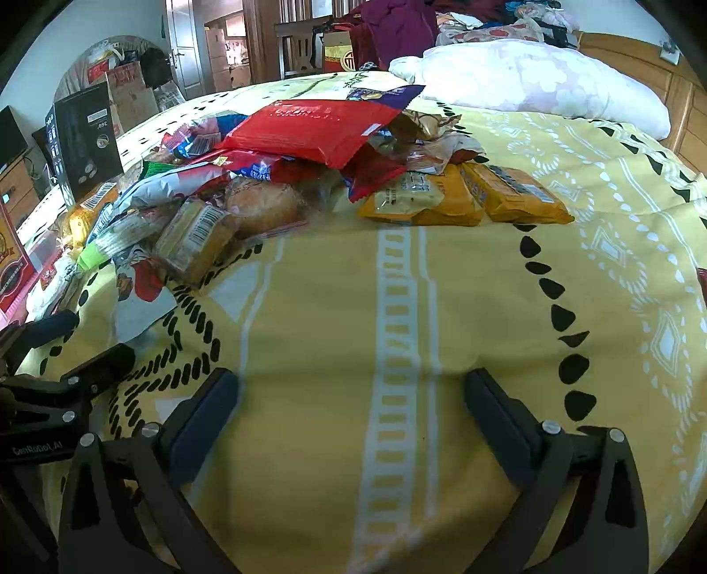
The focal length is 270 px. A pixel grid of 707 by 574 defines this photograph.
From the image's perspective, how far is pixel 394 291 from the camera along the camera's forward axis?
12.2 cm

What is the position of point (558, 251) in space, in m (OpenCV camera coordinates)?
(0.133, -0.027, 0.137)

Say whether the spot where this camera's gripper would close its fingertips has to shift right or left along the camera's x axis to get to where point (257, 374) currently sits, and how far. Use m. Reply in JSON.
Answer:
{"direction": "left", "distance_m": 0.038}

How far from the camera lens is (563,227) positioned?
0.152 meters

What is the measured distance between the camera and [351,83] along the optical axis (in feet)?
2.119

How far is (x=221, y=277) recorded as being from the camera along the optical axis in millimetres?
135

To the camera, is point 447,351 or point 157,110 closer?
point 447,351

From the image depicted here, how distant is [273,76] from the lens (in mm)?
1426

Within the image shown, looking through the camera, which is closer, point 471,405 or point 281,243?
point 471,405

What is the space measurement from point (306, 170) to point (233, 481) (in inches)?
6.25

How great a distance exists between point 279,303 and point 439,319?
0.234 ft

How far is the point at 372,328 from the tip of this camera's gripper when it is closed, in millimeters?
30

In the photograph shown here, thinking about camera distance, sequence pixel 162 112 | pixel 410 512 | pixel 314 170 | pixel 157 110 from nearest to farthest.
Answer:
1. pixel 410 512
2. pixel 314 170
3. pixel 162 112
4. pixel 157 110

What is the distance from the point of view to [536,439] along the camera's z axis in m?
0.055

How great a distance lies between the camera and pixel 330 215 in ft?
0.538

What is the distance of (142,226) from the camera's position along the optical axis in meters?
0.143

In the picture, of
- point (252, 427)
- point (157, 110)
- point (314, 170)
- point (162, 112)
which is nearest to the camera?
point (252, 427)

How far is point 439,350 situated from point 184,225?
5.87 inches

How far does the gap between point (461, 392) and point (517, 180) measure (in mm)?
185

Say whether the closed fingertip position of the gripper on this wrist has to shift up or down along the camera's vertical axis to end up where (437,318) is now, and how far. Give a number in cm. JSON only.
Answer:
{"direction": "up", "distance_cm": 2.6}

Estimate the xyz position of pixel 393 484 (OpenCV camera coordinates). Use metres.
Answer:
(0.013, 0.060, 0.069)

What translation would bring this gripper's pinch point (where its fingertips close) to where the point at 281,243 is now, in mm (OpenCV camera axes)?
(-42, -65, 21)

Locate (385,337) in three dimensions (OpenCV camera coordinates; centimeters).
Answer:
(1.3, 1.8, 10.6)

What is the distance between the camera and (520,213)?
15.3 cm

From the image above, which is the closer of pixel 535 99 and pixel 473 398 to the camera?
pixel 473 398

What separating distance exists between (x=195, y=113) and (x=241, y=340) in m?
0.831

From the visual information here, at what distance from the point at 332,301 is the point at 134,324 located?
10.9 cm
